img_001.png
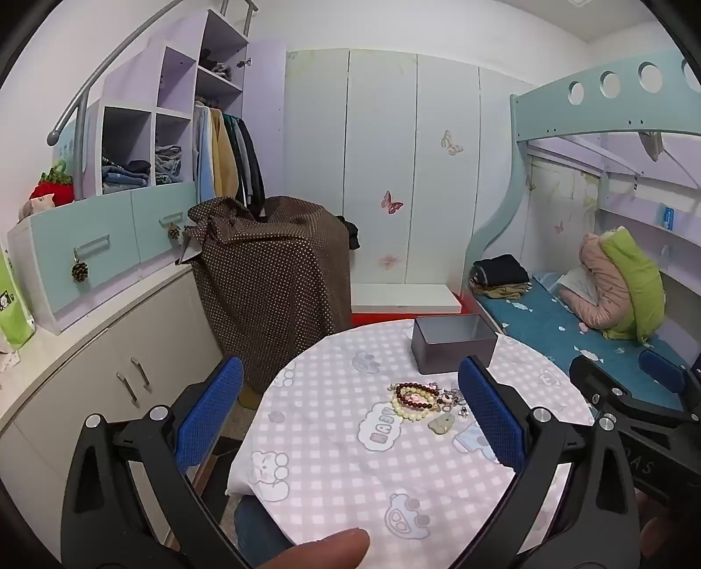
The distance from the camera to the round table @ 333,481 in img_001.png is 25.8 cm.
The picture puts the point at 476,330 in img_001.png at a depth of 51.4 cm.
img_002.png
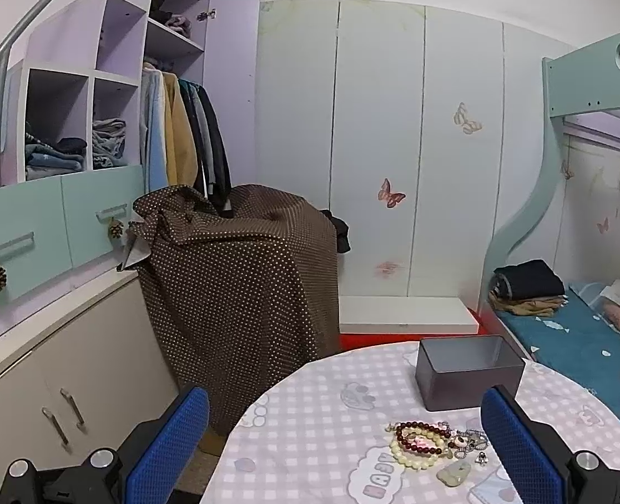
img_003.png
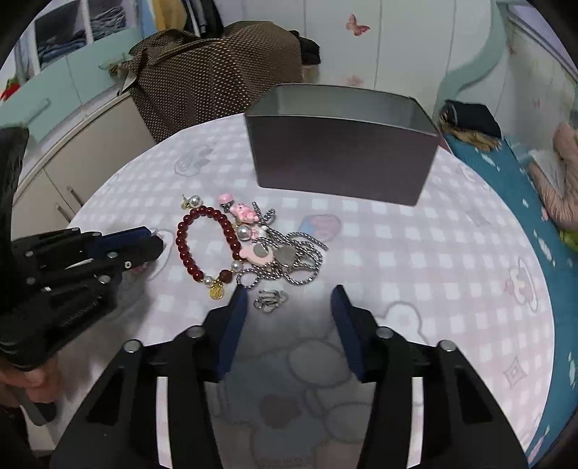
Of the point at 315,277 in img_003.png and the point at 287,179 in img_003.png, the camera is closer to the point at 315,277 in img_003.png.
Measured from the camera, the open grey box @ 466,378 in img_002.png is 39.4 cm away.
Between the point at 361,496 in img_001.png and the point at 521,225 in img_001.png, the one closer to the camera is the point at 361,496 in img_001.png.
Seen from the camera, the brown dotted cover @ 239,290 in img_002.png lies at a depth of 87.5 cm.
